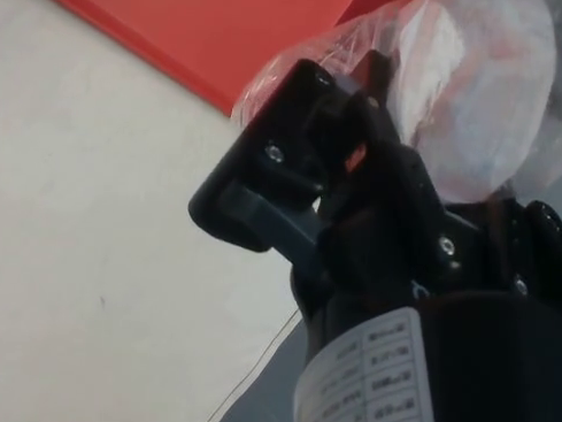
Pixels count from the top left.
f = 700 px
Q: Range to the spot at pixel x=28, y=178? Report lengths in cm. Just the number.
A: 44.5
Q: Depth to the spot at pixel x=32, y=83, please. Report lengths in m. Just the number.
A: 0.411
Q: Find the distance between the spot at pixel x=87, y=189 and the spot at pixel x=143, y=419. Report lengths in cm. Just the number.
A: 29.6
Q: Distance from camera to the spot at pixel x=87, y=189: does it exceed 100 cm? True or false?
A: false
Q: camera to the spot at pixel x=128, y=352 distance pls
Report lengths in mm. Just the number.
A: 611
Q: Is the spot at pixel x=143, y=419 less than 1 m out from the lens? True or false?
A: true
